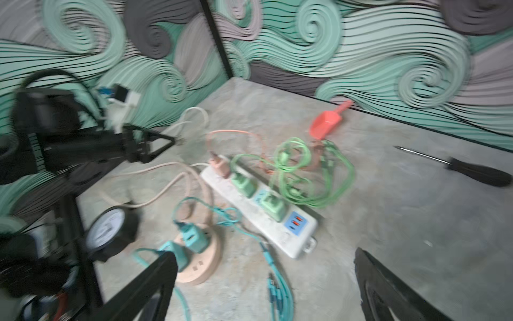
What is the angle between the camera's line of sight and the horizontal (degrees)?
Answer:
48
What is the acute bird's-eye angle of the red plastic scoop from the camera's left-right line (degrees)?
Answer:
30
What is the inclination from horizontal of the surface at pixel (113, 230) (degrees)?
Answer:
3
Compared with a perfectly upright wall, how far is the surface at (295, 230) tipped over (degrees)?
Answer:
90
